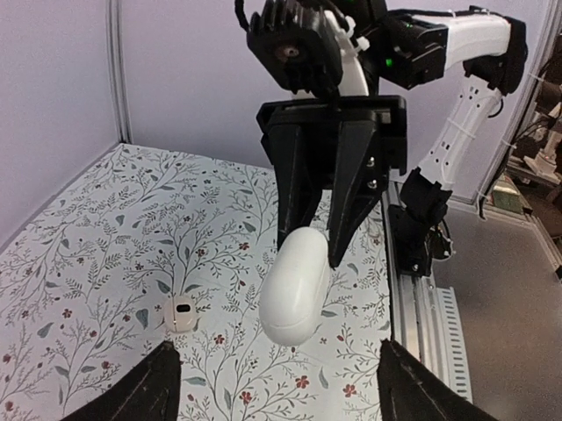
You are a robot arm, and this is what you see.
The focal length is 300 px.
the surface at (90, 219) depth value (metres): 0.51
farther of the surface at (103, 77) and the surface at (384, 337): surface at (103, 77)
the surface at (461, 215) range from camera (metres): 0.66
the surface at (46, 345) observed depth (metres): 0.30
the surface at (153, 115) farther than the surface at (181, 305) by (metres): 0.38
